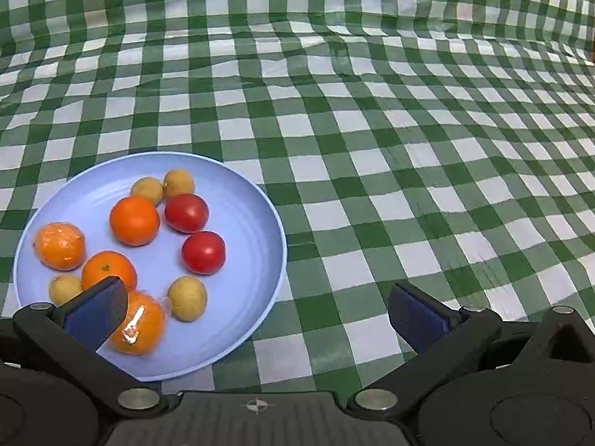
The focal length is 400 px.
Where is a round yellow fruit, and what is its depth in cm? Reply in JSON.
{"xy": [188, 297], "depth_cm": 24.3}
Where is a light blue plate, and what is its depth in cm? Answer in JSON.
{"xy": [242, 292], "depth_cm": 26.7}
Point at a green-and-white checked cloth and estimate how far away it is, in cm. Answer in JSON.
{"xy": [362, 19], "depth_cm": 58.6}
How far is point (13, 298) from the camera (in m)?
0.251
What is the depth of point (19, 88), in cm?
45.3
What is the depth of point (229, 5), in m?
0.561
